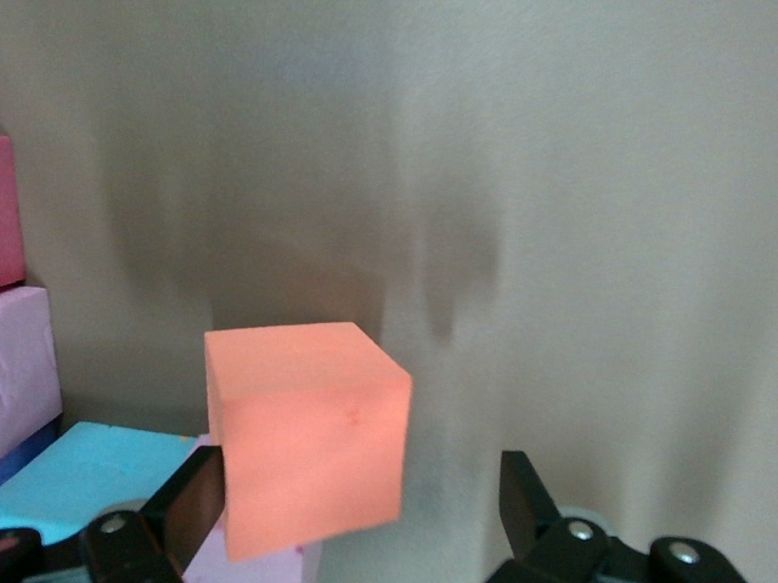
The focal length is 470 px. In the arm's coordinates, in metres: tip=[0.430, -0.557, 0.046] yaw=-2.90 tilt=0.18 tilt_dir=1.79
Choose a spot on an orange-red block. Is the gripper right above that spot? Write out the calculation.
Orange-red block: pixel (310, 443)
Where the gripper would land: (363, 474)
Error right in the picture ~ -0.015 m
Error up in the picture ~ 0.018 m
Picture right, in the arm's axes = (cos(yaw), sin(yaw)) = (cos(-2.90), sin(-2.90)) = (-0.971, -0.239)
Picture up, in the arm's axes = (-sin(yaw), cos(yaw)) = (0.239, -0.971)
Move = error right * picture right + error up * picture up = -0.015 * (-0.971, -0.239) + 0.018 * (0.239, -0.971) = (0.019, -0.014) m
New position = tip + move = (0.430, -0.557) + (0.019, -0.014) = (0.449, -0.571) m
Distance to move = sqrt(0.019**2 + (-0.014)**2) = 0.024 m
Lined up (within 0.02 m)? 0.024 >= 0.02, so no
